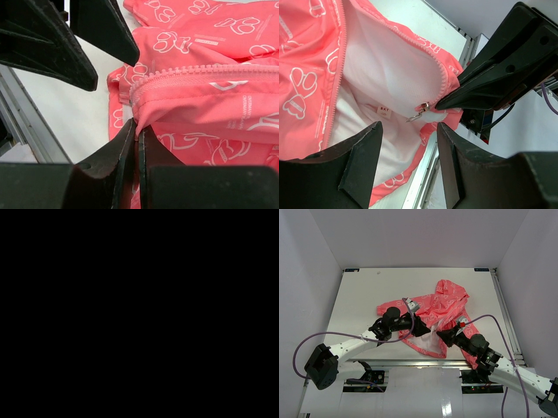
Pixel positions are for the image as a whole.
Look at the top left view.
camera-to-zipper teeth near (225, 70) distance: 0.121 m.
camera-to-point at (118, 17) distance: 0.180 m.
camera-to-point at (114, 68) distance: 0.436 m.
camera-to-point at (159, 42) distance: 0.339 m.
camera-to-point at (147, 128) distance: 0.124 m.
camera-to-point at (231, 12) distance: 0.392 m.
